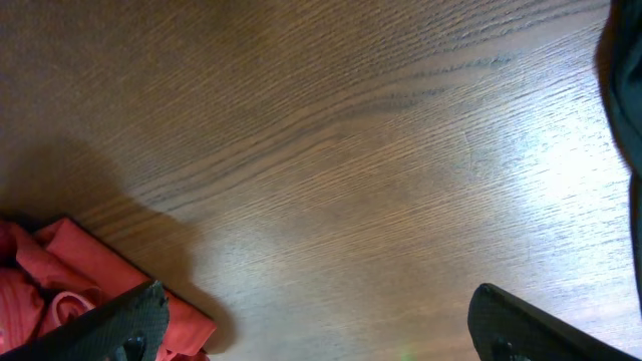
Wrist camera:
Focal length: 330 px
How far must I translate sideways so my jaws align with the T-shirt at (x=60, y=271)?
Answer:
About 8.4 in left, I think.
Suppose you drive the end effector forward by 4 in. Would you still come up short of the T-shirt at (x=60, y=271)? Reply YES or NO.
Answer:
YES
